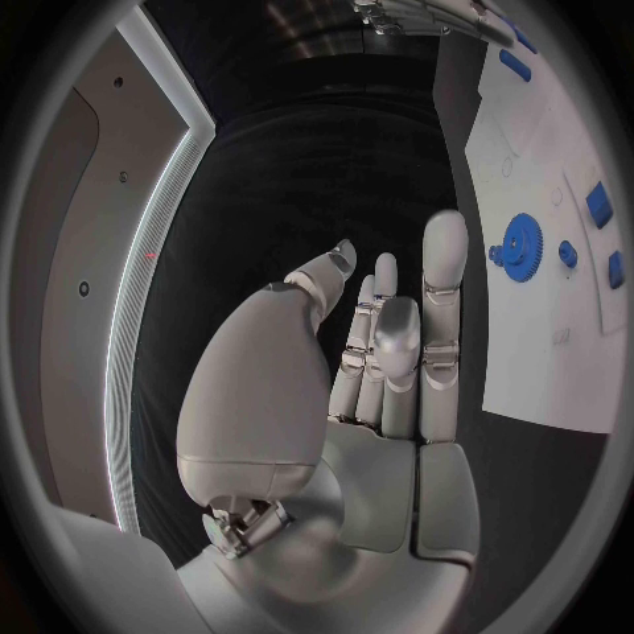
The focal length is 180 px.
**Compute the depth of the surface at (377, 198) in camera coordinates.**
Depth: 26.3 in.

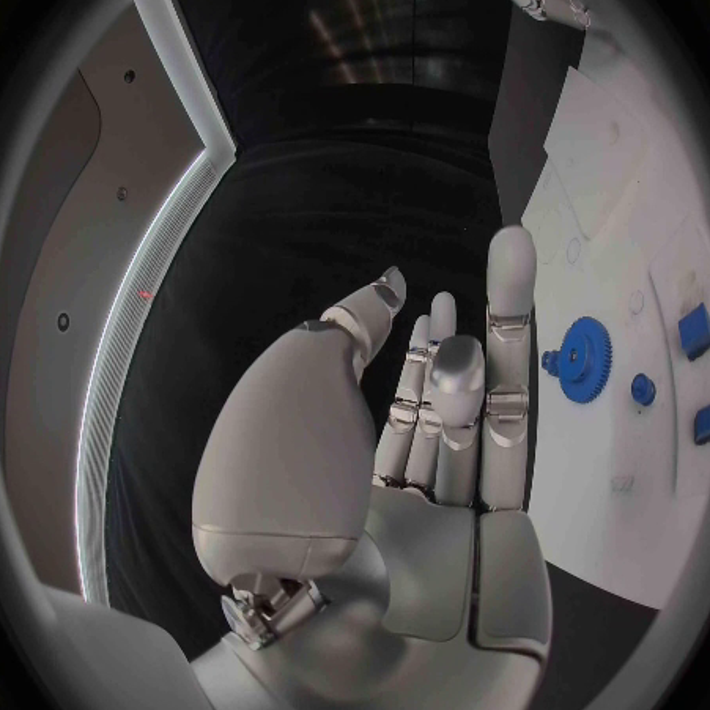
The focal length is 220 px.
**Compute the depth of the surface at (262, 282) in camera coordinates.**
Depth: 32.8 in.

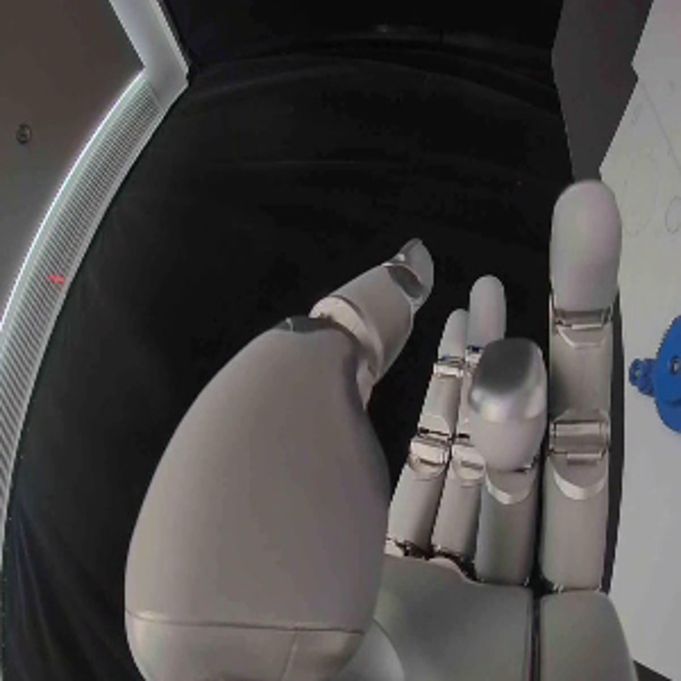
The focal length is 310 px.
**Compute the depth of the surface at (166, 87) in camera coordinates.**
Depth: 56.1 in.

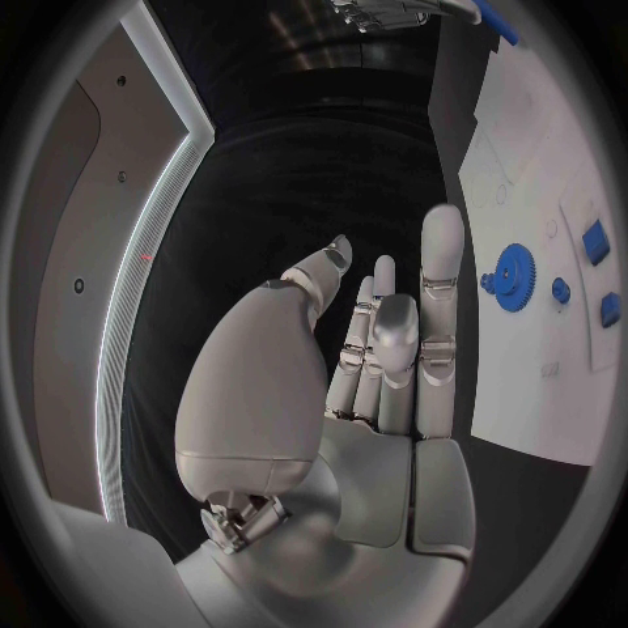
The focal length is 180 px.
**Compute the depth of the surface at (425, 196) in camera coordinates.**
Depth: 25.8 in.

